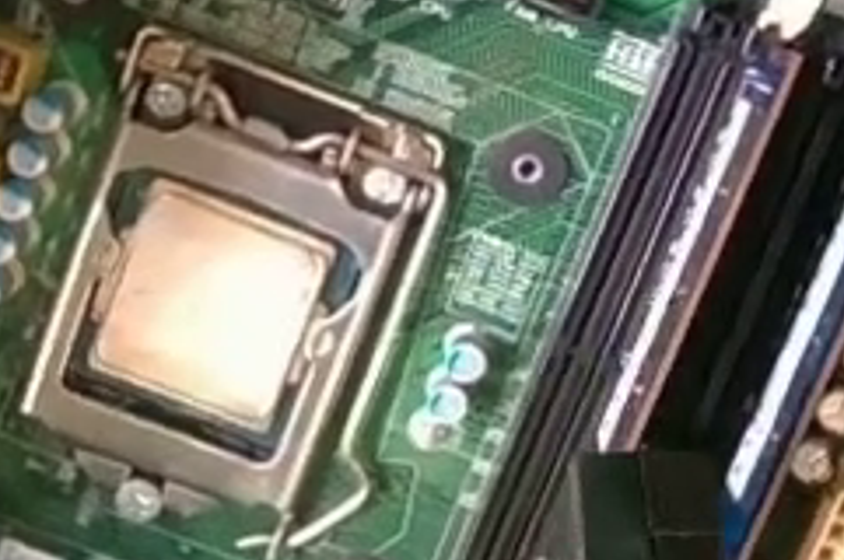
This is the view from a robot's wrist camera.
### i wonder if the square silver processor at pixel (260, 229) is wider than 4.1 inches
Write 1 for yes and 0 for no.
0

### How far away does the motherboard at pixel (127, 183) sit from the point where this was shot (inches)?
approximately 8.4 inches

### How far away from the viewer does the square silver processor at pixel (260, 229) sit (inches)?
approximately 8.4 inches

